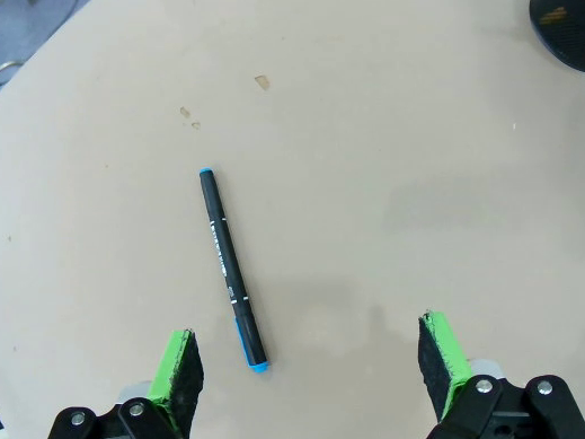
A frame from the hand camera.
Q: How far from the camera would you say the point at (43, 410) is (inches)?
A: roughly 10.4 in
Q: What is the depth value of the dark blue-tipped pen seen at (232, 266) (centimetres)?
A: roughly 24.4 cm
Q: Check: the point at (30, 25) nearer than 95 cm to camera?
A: no
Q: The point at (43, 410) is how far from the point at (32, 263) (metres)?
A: roughly 0.122 m
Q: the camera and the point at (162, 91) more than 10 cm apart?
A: yes
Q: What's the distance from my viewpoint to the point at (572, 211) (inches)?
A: roughly 8.7 in
